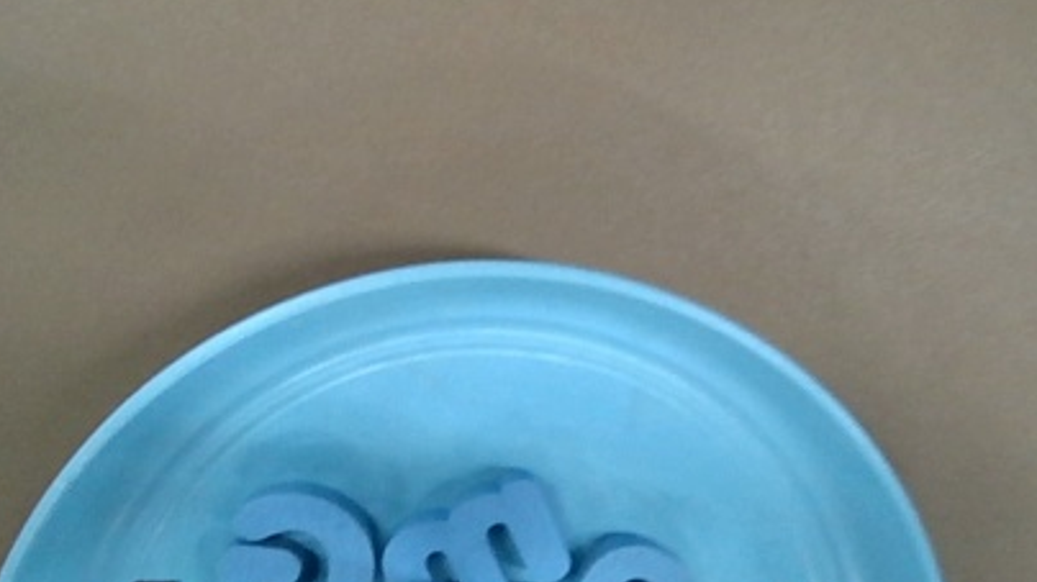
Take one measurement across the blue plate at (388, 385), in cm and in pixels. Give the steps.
Real size ~ 17.8 cm
Edges: (6, 564), (935, 564)
Size in the image = 935 - 6 = 929 px
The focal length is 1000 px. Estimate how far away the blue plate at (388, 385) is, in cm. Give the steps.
Depth = focal length * real size / size in the image = 1000 * 17.8 / 929 = 19.2 cm
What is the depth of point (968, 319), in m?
0.226
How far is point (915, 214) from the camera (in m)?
0.221
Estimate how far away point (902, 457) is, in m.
0.227
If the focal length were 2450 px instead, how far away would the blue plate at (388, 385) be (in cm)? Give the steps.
Depth = focal length * real size / size in the image = 2450 * 17.8 / 929 = 46.9 cm
